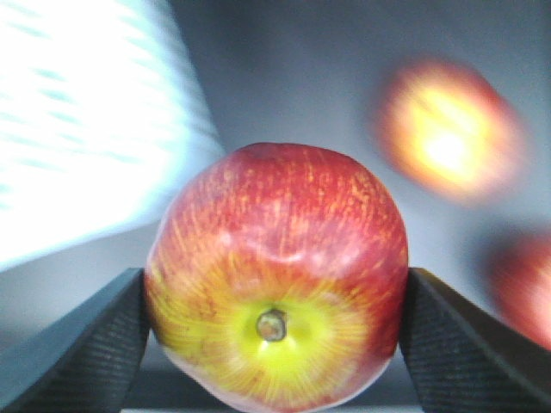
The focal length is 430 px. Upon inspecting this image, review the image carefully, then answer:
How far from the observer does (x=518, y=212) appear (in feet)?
1.045

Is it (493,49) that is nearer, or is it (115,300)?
(115,300)

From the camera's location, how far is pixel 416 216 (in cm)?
32.3

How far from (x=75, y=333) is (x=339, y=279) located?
55 millimetres

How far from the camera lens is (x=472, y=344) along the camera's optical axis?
3.20 inches

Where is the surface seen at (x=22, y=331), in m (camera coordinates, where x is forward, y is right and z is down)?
(0.321, -0.186, 0.102)

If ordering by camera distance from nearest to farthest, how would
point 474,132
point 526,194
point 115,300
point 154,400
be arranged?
point 115,300, point 474,132, point 154,400, point 526,194

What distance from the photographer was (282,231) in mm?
96

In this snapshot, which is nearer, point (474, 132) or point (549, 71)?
point (474, 132)

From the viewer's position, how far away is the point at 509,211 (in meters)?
0.319

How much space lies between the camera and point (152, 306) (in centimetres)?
10.7

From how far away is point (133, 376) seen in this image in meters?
0.109

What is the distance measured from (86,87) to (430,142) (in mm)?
213

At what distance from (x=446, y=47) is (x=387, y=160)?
0.273 ft

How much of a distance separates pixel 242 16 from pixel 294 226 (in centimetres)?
23.2

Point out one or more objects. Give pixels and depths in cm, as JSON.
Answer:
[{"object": "apple", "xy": [275, 258], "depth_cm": 9.4}]

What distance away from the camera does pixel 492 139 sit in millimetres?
246

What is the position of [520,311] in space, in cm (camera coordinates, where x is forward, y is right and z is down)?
(26.6, 15.2, 7.3)
